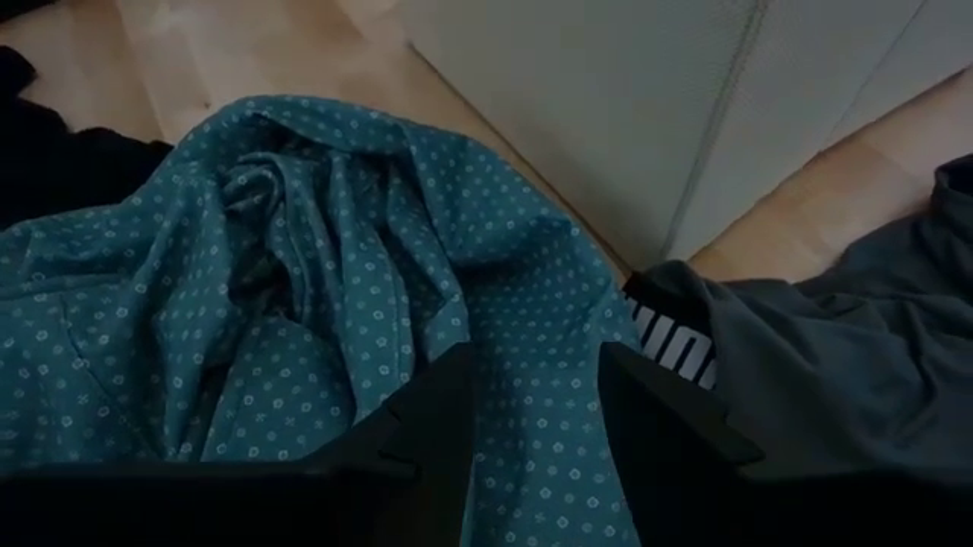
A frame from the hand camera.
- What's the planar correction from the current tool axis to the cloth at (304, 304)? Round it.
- 9 cm left, then 3 cm down
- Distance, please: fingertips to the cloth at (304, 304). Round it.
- around 14 cm
